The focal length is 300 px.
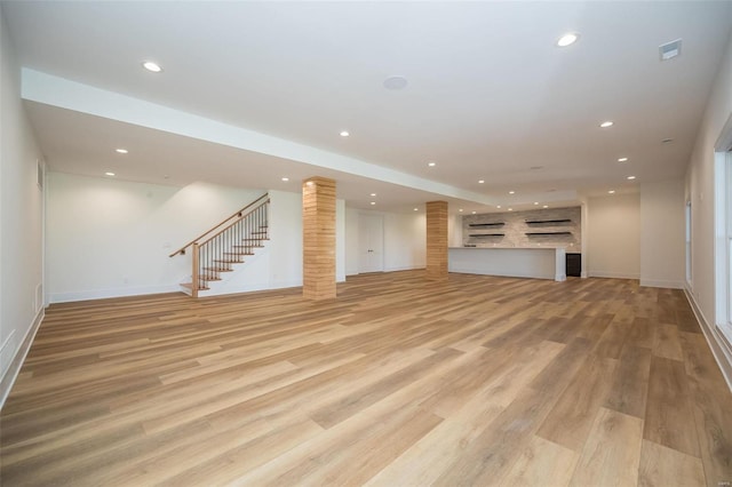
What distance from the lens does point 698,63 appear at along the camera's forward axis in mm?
2773

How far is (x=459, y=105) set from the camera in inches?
143

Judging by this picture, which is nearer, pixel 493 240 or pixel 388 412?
pixel 388 412

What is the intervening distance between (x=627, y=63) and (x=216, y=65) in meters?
3.81

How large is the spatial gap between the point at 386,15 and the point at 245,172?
4.45 metres

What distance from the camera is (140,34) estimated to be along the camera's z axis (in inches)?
95.6

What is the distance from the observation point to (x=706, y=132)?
3625 mm

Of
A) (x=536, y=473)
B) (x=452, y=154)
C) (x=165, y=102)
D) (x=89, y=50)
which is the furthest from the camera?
(x=452, y=154)

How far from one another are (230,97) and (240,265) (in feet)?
15.3

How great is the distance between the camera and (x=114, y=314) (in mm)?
4953

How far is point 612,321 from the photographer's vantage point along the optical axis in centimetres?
442

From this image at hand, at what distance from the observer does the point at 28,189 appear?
338 centimetres

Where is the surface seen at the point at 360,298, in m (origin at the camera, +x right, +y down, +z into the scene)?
(-0.11, 1.17, 6.36)

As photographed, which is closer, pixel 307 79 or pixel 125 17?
pixel 125 17

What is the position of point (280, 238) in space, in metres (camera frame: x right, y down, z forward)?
(-2.26, -0.14, 8.01)

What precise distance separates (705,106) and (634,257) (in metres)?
7.97

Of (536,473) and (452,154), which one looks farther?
(452,154)

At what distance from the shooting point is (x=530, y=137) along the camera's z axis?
4.68 meters

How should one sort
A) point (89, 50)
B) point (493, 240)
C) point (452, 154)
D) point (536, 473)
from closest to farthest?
1. point (536, 473)
2. point (89, 50)
3. point (452, 154)
4. point (493, 240)

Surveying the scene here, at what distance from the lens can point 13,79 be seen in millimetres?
2549

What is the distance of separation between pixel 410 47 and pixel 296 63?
1.04 metres

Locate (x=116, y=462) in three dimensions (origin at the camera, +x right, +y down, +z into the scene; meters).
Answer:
(-1.31, 1.15, 1.59)

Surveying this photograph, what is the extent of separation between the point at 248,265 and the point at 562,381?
672 centimetres
